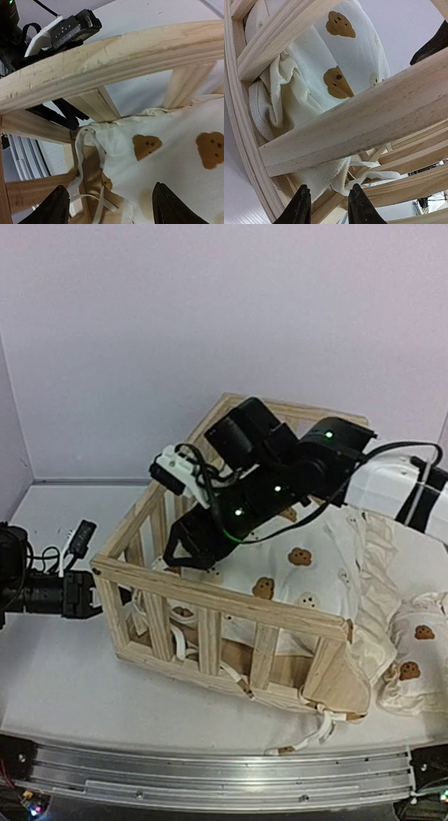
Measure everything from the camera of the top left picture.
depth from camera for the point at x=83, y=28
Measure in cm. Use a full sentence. The point at x=83, y=28 appears at a camera distance of 13.4 cm.
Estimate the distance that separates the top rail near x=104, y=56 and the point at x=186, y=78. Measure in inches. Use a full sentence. The top rail near x=104, y=56 and the point at x=186, y=78 are 3.3 in apart.
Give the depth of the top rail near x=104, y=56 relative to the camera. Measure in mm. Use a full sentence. From the viewpoint of this photo, the top rail near x=104, y=56 is 76 mm away.
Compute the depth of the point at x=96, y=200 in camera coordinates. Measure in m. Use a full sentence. The depth of the point at x=96, y=200 is 0.236 m.
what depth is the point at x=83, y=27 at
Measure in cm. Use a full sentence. From the lens, the point at x=83, y=27 is about 13.4 cm away.
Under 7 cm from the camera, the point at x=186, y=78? Nope
